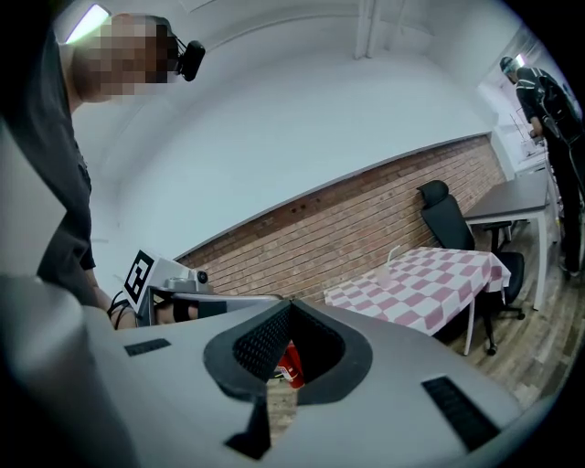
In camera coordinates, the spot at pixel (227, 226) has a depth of 93.9 centimeters.
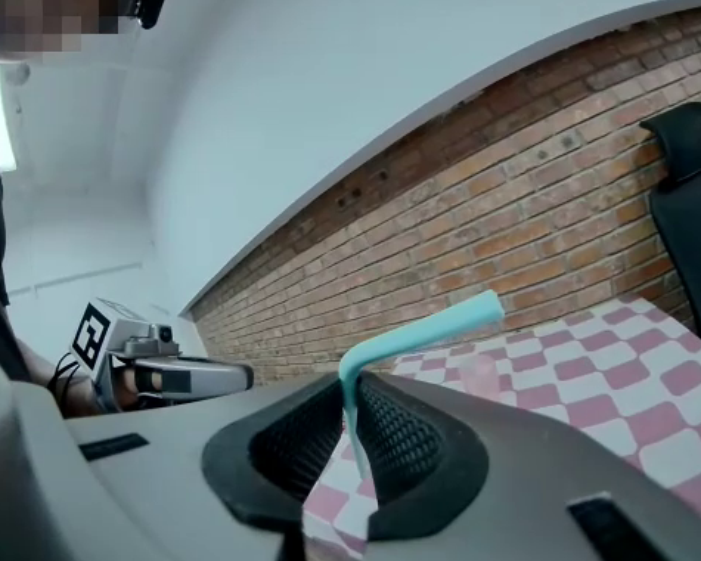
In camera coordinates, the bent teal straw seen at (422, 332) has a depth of 8.1 centimeters.
